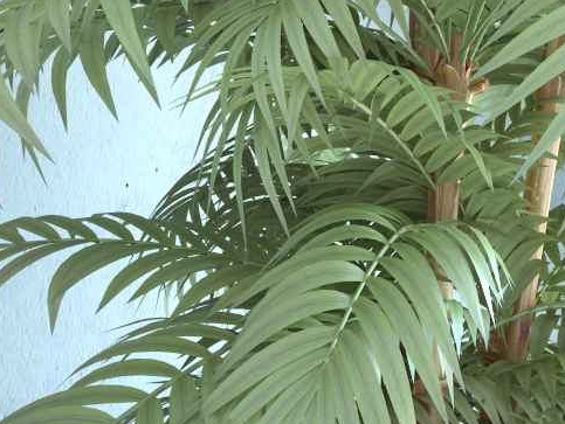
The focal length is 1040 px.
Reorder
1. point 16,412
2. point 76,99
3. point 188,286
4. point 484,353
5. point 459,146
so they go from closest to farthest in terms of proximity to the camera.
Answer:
point 16,412 < point 459,146 < point 484,353 < point 76,99 < point 188,286

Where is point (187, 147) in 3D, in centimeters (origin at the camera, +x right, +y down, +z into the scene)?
(-17, -12, 193)

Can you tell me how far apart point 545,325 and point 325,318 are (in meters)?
0.26

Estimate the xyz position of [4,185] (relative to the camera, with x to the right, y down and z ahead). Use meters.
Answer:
(-0.47, -0.05, 1.77)

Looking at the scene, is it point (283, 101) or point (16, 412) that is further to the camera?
point (16, 412)

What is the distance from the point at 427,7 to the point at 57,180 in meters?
1.17

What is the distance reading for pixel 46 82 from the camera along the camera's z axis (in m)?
1.78

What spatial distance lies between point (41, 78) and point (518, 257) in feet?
3.73

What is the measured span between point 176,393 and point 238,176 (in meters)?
0.15

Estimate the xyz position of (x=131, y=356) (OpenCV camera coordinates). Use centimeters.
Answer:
(-27, 26, 192)

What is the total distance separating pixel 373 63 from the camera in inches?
24.5

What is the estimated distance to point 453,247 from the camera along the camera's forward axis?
70 cm

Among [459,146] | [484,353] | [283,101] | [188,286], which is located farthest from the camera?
[188,286]

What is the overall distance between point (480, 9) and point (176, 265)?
300mm

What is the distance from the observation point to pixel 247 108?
72 centimetres

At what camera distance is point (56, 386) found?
1861 mm

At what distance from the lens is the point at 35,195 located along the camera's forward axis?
1800 mm

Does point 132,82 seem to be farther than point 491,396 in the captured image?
Yes

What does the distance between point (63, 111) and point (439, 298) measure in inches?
10.5

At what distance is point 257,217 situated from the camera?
99cm

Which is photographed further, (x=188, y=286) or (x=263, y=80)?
(x=188, y=286)

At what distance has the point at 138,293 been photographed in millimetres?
731

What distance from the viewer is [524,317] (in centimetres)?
88
